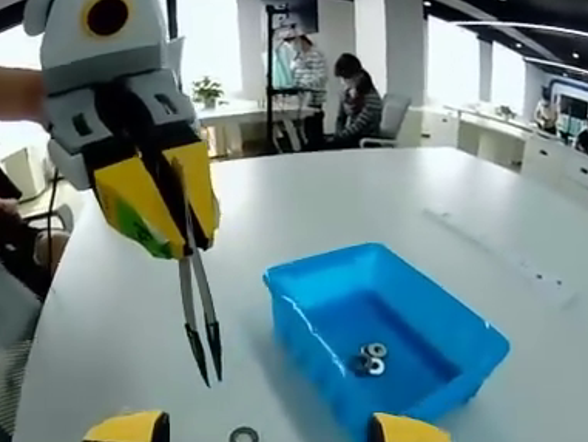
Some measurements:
Input: Quick one: depth of the point at (218, 30) (centimeters)? Use a full sentence.
Output: The z-distance from the camera to the point at (218, 30) is 355.3 centimeters.
Input: what is distance of the point at (483, 84) to the camera
[centimeters] Use a full sentence.
Output: The point at (483, 84) lies at roughly 459.9 centimeters from the camera.
Input: Compare the depth of the point at (357, 309) and the point at (349, 241); which is closer to the camera? Use a full sentence.
Output: Depth-wise, of the point at (357, 309) and the point at (349, 241), the nearer is the point at (357, 309).
Input: depth from camera for the point at (56, 56)
[centimeters] Use a full sentence.
Output: The z-distance from the camera to the point at (56, 56) is 12.5 centimeters.
Input: Between the point at (142, 31) and the point at (57, 328), what's closest to the camera? Use a full sentence.
Output: In the comparison between the point at (142, 31) and the point at (57, 328), the closer to the camera is the point at (142, 31).
